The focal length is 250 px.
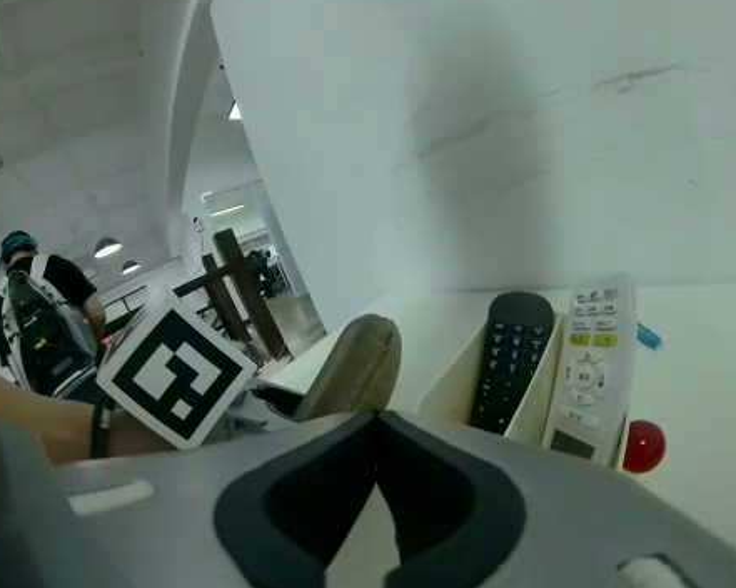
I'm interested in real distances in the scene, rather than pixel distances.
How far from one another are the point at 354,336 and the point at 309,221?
1.975 feet

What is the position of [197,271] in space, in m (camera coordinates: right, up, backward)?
(-3.373, 0.440, -4.497)

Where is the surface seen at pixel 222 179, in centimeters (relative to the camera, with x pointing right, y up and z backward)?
(-225.9, 176.1, -343.8)

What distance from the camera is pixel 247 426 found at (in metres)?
0.14

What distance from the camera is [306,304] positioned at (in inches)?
147.69

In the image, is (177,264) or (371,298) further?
(177,264)

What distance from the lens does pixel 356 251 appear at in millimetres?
637

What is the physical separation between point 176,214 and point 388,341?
4107mm

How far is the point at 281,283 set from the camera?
475.1 cm

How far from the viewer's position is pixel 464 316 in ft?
1.31

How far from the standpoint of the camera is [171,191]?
7.343 feet

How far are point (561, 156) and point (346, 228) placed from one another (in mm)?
479

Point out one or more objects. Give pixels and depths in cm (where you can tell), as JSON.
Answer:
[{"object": "case", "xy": [352, 364], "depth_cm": 18.6}, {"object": "white remote", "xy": [593, 364]}, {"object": "black remote", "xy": [516, 356]}, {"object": "small red ball", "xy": [646, 448]}]

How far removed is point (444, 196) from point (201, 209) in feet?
14.57

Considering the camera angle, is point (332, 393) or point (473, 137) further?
point (473, 137)

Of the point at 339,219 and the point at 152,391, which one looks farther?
the point at 339,219

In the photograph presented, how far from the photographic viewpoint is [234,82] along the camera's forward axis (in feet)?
2.17

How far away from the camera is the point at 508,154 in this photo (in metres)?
0.31
